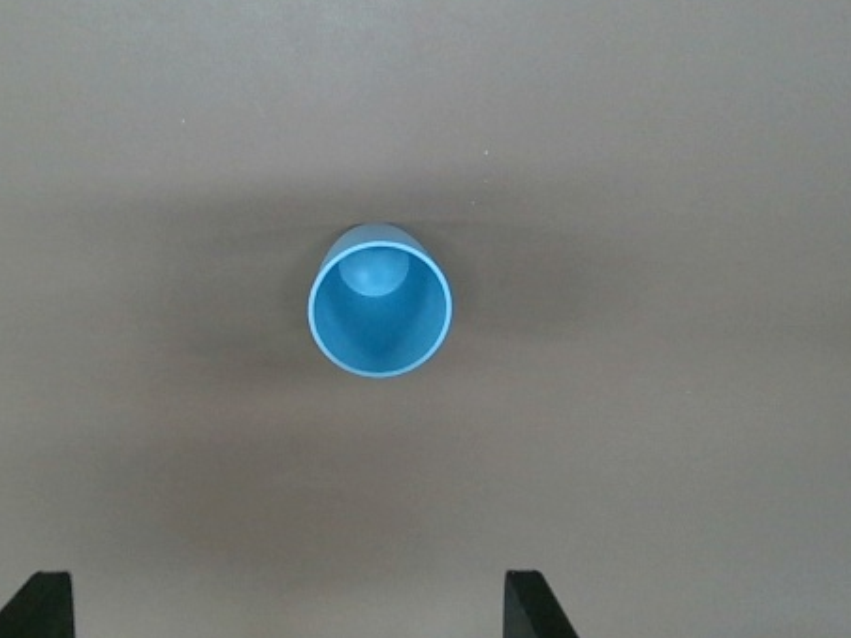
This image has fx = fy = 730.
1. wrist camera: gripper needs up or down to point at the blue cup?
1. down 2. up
2.
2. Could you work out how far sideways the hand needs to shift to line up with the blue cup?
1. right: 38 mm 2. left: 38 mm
1.
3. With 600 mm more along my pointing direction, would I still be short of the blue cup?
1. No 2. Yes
1.
